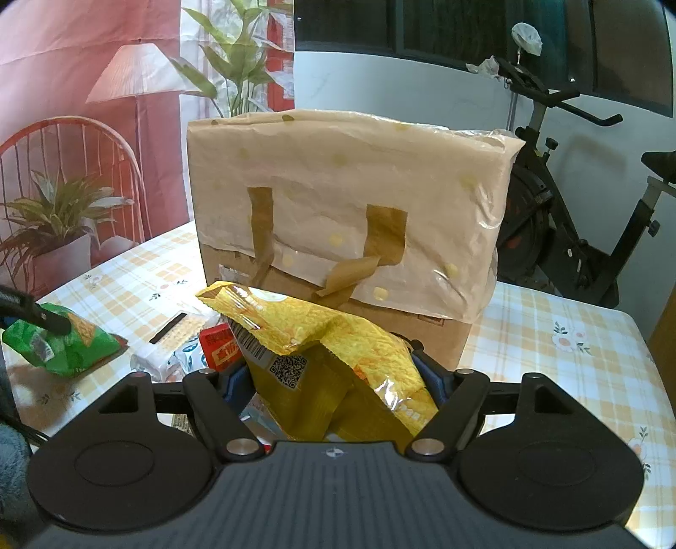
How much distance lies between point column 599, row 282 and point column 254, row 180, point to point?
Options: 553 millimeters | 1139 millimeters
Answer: 1139 millimeters
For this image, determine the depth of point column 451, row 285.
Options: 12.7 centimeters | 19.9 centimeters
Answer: 19.9 centimeters
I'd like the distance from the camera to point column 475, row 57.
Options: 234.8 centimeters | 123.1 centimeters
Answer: 123.1 centimeters
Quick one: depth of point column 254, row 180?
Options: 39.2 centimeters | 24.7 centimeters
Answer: 24.7 centimeters
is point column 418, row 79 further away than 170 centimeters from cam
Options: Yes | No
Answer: No
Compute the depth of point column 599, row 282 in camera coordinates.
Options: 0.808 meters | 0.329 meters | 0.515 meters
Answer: 0.808 meters
